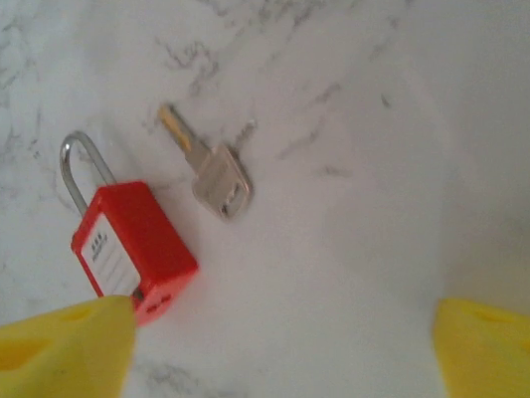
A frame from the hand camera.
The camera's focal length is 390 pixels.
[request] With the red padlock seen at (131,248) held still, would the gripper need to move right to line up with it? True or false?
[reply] False
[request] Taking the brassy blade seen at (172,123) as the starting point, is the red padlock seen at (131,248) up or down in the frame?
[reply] Down
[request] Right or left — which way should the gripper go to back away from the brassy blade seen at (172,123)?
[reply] Right
